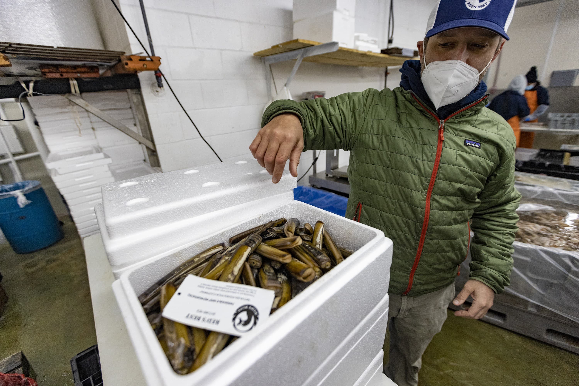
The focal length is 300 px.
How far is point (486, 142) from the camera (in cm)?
71.6
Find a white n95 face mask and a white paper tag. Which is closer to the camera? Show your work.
White n95 face mask: at (449, 81), depth ≈ 68.9 cm
White paper tag: at (219, 305), depth ≈ 40.2 cm
Depths: 40.2 < 68.9
Closer: white paper tag
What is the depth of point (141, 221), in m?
0.504
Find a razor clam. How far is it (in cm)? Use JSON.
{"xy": [180, 271], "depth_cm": 47.4}
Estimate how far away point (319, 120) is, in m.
0.762
